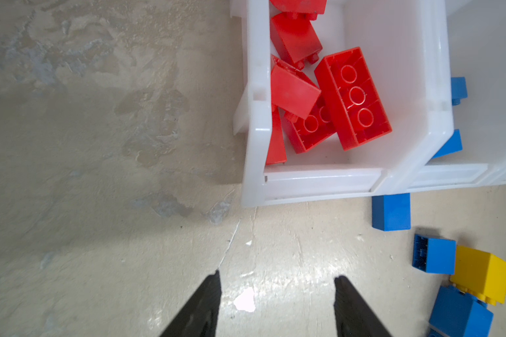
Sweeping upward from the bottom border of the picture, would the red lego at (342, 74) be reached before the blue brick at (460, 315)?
no
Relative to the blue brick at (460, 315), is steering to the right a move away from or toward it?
toward
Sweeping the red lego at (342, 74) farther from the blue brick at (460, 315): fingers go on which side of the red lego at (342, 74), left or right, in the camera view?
right
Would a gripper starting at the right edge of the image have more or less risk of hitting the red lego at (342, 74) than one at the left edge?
more
